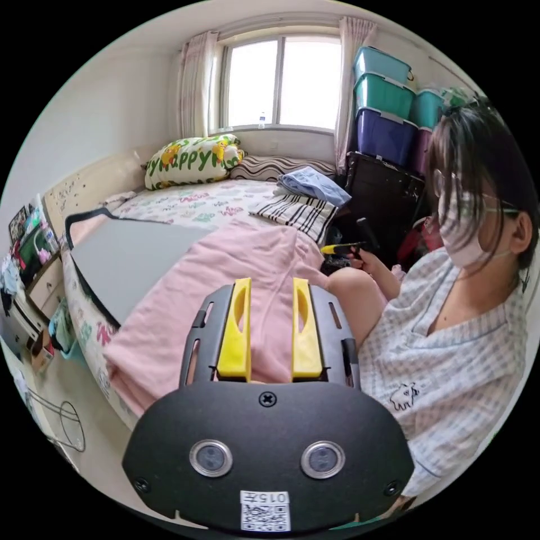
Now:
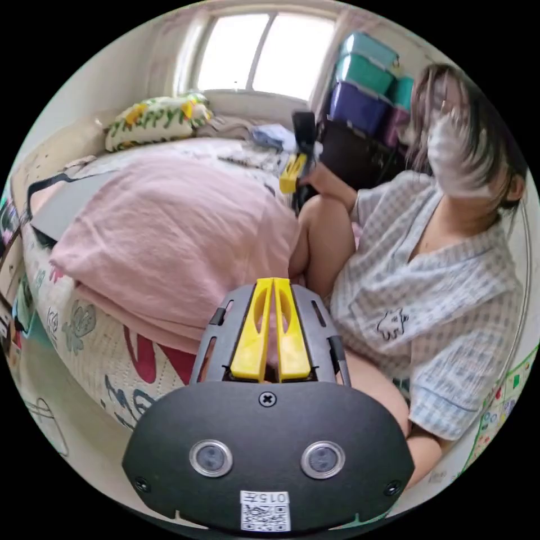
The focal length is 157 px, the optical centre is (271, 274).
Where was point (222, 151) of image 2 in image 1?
[253, 203]
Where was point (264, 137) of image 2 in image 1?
[293, 183]
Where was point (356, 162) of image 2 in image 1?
[389, 199]
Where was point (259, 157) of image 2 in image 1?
[289, 210]
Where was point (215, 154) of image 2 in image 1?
[247, 207]
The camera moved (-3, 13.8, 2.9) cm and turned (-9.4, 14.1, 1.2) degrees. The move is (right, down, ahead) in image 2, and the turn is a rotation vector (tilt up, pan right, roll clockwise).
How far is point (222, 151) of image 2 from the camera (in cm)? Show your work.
Same point in image 1: (253, 203)
Lens distortion: too large to triangulate
Estimated depth ~ 69.3 cm
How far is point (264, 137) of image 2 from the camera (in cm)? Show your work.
Same point in image 1: (293, 183)
Lens distortion: too large to triangulate
Estimated depth ~ 70.7 cm
